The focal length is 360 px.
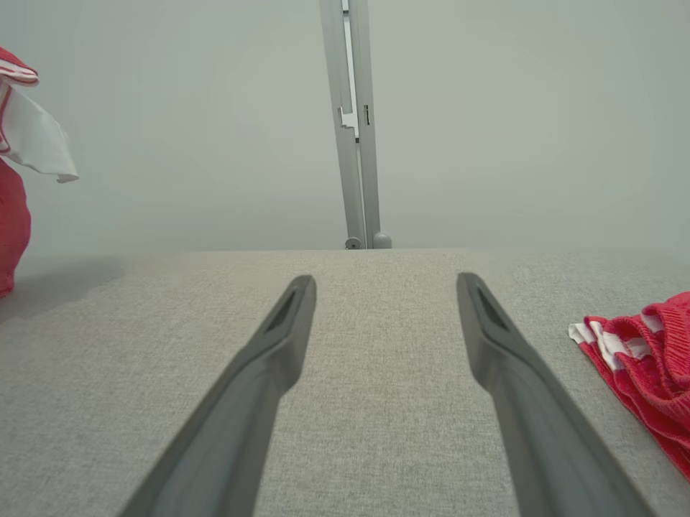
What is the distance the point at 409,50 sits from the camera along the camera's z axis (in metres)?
0.605

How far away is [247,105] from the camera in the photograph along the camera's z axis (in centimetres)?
68.2

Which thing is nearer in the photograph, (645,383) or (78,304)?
(645,383)

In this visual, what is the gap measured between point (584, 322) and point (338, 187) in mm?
551

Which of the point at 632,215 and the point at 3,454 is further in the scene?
the point at 632,215

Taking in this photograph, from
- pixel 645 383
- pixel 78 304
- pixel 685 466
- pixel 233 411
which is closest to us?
pixel 233 411

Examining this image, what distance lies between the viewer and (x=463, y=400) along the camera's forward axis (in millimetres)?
230

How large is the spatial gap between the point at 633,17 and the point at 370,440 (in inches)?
29.49

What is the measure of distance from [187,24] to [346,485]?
0.747 metres

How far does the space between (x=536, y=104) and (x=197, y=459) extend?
0.734 meters

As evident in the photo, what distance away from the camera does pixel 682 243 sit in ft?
2.237

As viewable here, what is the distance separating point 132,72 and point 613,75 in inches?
34.51

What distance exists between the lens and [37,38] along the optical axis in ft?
2.206

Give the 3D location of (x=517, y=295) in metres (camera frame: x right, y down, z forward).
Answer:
(0.164, 0.036, 0.326)

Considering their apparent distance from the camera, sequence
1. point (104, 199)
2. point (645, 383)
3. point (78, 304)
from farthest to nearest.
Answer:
point (104, 199) > point (78, 304) > point (645, 383)

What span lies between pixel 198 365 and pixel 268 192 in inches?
20.95

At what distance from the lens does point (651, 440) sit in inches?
7.51

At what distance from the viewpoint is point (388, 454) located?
8.09 inches

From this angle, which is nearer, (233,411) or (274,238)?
(233,411)

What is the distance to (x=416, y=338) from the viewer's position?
0.939ft

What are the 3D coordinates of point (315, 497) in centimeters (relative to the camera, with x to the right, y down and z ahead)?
(-1.6, 13.0, 19.0)

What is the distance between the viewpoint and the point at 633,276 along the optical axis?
13.57 inches

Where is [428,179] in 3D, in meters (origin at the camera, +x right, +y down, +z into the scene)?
(0.170, -0.161, 0.709)
